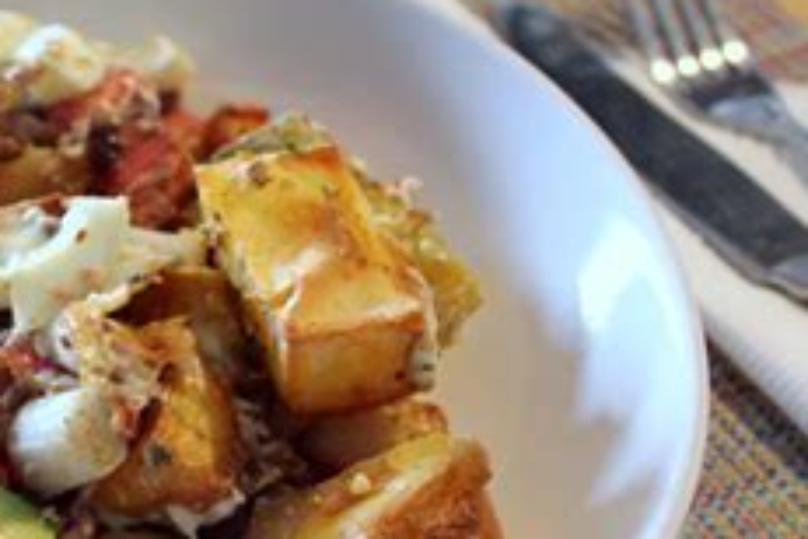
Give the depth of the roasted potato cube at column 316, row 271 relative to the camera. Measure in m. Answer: 0.392 meters
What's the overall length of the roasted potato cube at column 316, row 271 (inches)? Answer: 1.7 inches
